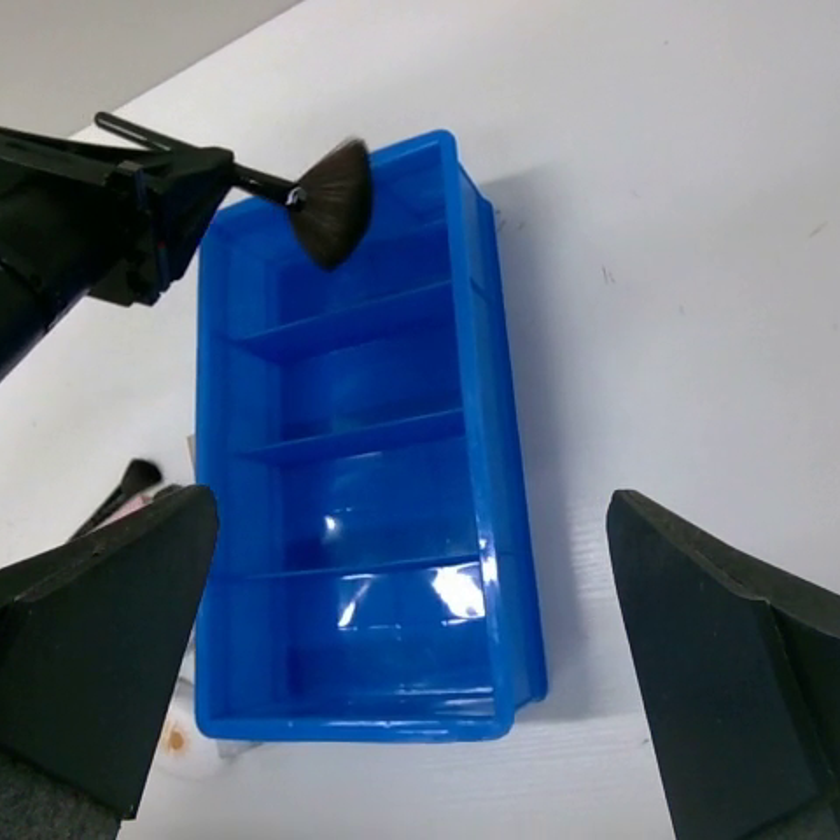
Left or right of the gripper: the blue tray seen at column 371, row 613?
left
Left or right of the gripper: the fan brush seen at column 328, row 205?
left
How far past the fingertips, in the pointing direction, is the blue tray seen at column 371, row 613? I need it in m.
0.112
From the camera, how far is the fan brush seen at column 328, row 205? I need it in m.
0.389
